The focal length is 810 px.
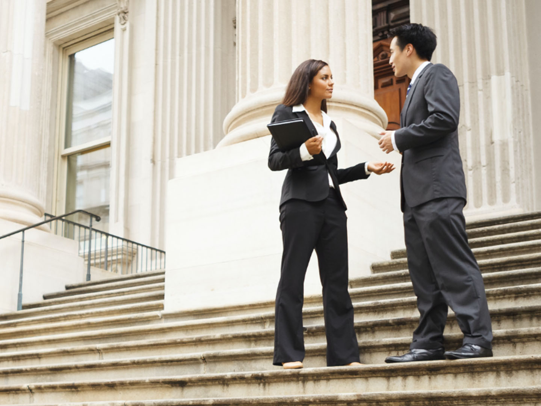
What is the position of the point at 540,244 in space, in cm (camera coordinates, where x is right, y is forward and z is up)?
(195, 590, -30)

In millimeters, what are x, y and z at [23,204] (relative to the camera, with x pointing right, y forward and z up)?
(-3545, 11711, -19)

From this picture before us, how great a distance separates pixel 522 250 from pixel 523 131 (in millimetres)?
5050

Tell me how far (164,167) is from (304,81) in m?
10.9

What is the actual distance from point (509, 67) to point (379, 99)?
3.02 m

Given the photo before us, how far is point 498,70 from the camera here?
10664 millimetres

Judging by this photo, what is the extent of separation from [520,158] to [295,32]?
429cm

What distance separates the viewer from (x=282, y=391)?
4.54 meters

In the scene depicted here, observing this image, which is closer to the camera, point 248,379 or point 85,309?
point 248,379

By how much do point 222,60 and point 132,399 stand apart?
11.2 m

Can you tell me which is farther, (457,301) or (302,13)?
(302,13)

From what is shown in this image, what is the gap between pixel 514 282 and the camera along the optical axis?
5227mm

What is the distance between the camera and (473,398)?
370 centimetres

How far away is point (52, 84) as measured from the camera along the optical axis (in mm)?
18516

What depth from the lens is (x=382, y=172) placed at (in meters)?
4.62

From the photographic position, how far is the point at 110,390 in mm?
5555

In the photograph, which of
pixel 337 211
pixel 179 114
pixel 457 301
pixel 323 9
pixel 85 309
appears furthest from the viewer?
pixel 179 114

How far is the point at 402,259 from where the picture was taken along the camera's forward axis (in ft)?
21.5

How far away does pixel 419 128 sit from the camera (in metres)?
4.27

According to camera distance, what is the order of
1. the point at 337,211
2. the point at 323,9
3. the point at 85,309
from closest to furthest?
the point at 337,211
the point at 323,9
the point at 85,309

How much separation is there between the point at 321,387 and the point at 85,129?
48.4ft

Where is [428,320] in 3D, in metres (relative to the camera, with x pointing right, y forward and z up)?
(0.82, 4.25, -0.61)

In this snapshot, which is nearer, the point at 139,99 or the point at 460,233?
the point at 460,233
